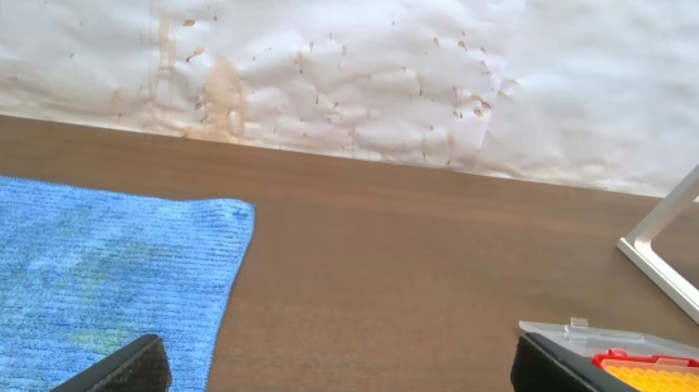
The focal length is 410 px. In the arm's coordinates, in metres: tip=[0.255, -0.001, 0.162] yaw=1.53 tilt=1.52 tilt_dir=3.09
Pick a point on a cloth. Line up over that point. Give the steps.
Cloth: at (63, 283)
Where the gripper would land: below the image
Gap right in the image ~ -0.201 m
Gap up in the image ~ 0.172 m
Image right, in the arm's axes = (cos(yaw), sin(yaw)) = (cos(1.53), sin(1.53)) = (0.041, 0.999)
Image up, in the arm's axes = (-sin(yaw), cos(yaw)) = (-0.999, 0.041)
Move = gap right * image right + gap up * image up = -0.201 * (0.041, 0.999) + 0.172 * (-0.999, 0.041) = (-0.180, -0.194) m
Goal = tip + move = (0.255, -0.001) + (-0.180, -0.194) = (0.075, -0.195) m
Distance to move = sqrt((-0.180)**2 + (-0.194)**2) = 0.265 m
Already lined up (within 0.02 m)? 0.265 >= 0.02, so no
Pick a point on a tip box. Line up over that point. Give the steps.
Tip box: at (673, 377)
Where the gripper would land: below the image
Gap right in the image ~ 0.228 m
Gap up in the image ~ 0.117 m
Image right, in the arm's axes = (cos(yaw), sin(yaw)) = (cos(1.53), sin(1.53)) = (0.041, 0.999)
Image up, in the arm's axes = (-sin(yaw), cos(yaw)) = (-0.999, 0.041)
Move = gap right * image right + gap up * image up = 0.228 * (0.041, 0.999) + 0.117 * (-0.999, 0.041) = (-0.108, 0.233) m
Goal = tip + move = (0.255, -0.001) + (-0.108, 0.233) = (0.147, 0.232) m
Distance to move = sqrt((-0.108)**2 + 0.233**2) = 0.257 m
Already lined up (within 0.02 m)? 0.257 >= 0.02, so no
